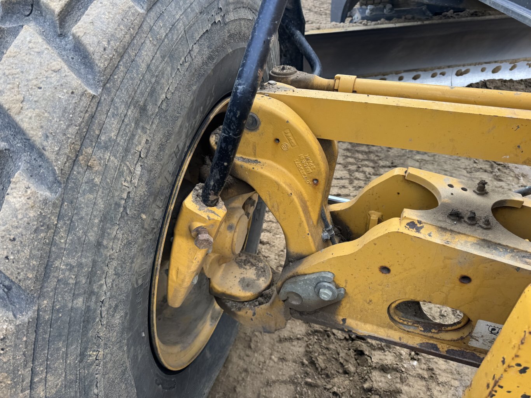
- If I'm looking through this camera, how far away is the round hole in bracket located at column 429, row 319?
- 1.21 m or so.
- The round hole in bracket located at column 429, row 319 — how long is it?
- 0.18 m.
